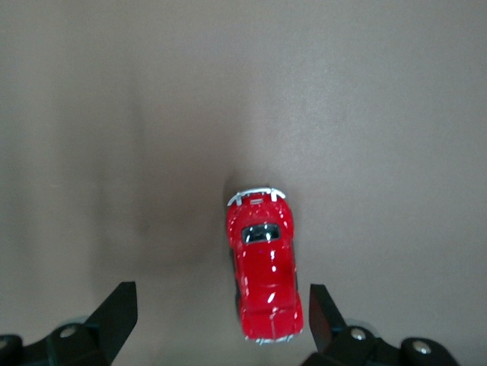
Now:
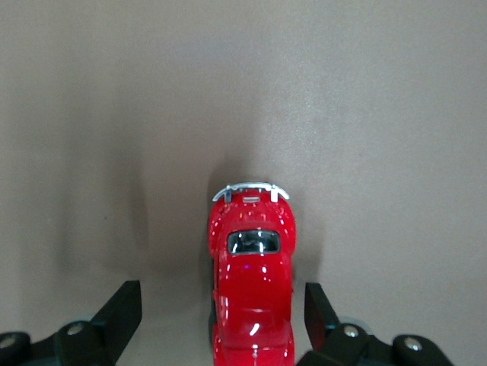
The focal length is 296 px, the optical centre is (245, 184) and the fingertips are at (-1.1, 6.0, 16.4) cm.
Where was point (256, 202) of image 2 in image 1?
[261, 203]
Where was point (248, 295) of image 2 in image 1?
[262, 273]
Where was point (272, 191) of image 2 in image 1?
[271, 193]
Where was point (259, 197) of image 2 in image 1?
[262, 199]
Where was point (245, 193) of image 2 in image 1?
[251, 197]
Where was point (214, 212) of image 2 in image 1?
[229, 213]
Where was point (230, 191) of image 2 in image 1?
[240, 196]
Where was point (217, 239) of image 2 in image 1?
[234, 234]
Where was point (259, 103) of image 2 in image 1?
[255, 126]
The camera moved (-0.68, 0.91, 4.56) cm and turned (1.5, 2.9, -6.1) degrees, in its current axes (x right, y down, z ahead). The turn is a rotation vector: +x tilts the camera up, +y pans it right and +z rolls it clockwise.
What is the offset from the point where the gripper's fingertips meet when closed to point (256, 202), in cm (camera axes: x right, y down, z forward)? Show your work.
Match in image 1: (261, 203)
Lens distortion: small, but the parallax is too slight for a reliable depth
Depth ≈ 14.7 cm
Right of the camera = (x - centre x) · depth / focal length = (256 - 245) · 14.7 / 296 = 0.5 cm
Down from the camera = (y - centre y) · depth / focal length = (202 - 184) · 14.7 / 296 = 0.9 cm
Offset = (right, down, depth) - fingertips = (0.5, 0.9, 14.7) - (-1.1, 6.0, 16.4) = (1.6, -5.1, -1.7) cm
Would closing now pinch that exact spot? no
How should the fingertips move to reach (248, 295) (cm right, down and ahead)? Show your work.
Match in image 1: (262, 273)
Lens distortion: small
With the camera's turn undone = (262, 273) rotated by (-1.5, -2.9, 6.1) degrees = (237, 282)
Parallax in y = 282 - 295 = -13 px
Pixels from centre = 282 - 184 = 98 px
Depth = (focal length · move down - pixels from centre · move ahead) / parallax = (296 · 0.91 - 98 · 4.56) / (-13) = (269.36 - 446.88) / (-13) = -177.52 / (-13) = 13.7 cm
Right of the camera = (x - centre x) · depth / focal length = (248 - 245) · 13.7 / 296 = 0.1 cm
Down from the camera = (y - centre y) · depth / focal length = (295 - 184) · 13.7 / 296 = 5.1 cm
Offset = (right, down, depth) - fingertips = (0.1, 5.1, 13.7) - (-1.1, 6.0, 16.4) = (1.2, -0.9, -2.7) cm
Would closing now pinch that exact spot? maybe
